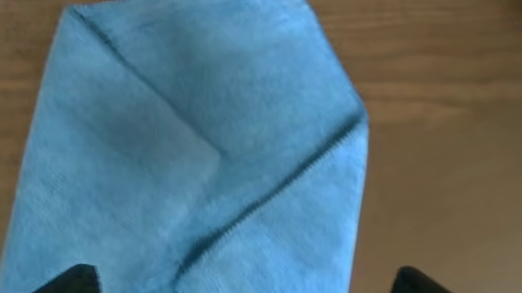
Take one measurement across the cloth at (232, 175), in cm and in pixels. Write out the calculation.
Real size ≈ 19.5 cm
Edge pixels: (26, 146), (361, 194)
Apparent size = √((361 - 26)² + (194 - 146)²) = 338 px
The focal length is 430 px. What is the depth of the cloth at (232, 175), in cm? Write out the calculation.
Distance from the camera = focal length × real size / apparent size = 430 × 19.5 / 338 = 24.8 cm
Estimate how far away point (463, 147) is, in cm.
31.5
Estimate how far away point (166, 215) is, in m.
0.240
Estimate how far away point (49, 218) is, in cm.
22.2
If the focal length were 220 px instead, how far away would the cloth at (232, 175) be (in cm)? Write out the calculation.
Distance from the camera = focal length × real size / apparent size = 220 × 19.5 / 338 = 12.7 cm
